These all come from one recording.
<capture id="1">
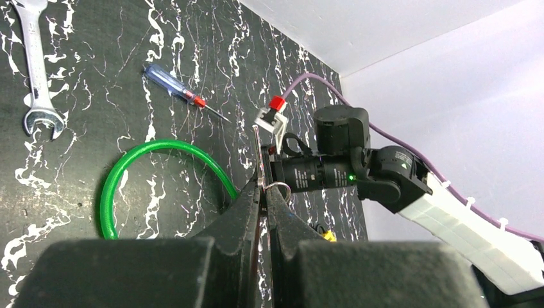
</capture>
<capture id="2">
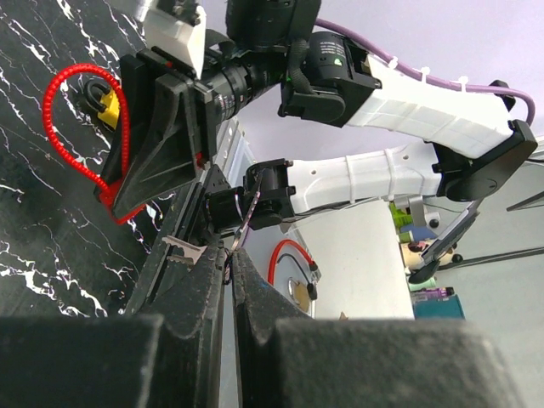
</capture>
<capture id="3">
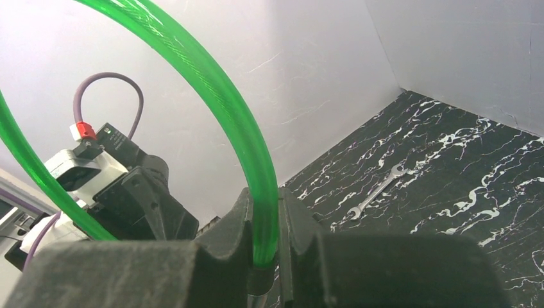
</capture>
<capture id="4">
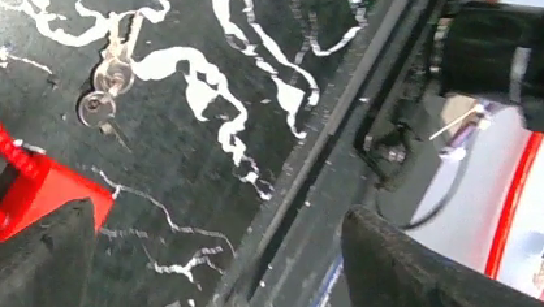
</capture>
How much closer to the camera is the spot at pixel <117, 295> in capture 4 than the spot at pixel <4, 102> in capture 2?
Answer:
5.0 cm
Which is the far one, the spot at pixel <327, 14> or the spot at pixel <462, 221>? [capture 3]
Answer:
the spot at pixel <327, 14>
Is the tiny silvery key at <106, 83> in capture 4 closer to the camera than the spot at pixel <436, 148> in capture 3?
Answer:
yep
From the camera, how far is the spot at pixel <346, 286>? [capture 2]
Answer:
~282.3 cm
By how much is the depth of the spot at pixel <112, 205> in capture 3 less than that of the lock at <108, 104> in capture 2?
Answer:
9.5 cm
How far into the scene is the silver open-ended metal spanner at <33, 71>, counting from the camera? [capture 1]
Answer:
~29.6 cm
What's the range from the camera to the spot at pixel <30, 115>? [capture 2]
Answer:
~32.0 cm
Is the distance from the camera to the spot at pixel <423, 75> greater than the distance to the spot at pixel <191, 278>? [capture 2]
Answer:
yep
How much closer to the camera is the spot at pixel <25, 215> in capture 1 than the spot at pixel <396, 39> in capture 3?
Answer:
47.4 cm
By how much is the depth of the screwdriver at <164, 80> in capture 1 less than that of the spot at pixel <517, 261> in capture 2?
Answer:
233.2 cm
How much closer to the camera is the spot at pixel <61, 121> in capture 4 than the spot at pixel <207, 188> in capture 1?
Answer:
23.9 cm
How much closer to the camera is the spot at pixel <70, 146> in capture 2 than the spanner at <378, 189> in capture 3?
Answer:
30.0 cm
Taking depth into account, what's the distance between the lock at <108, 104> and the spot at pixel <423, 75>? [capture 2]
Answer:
~33.5 cm
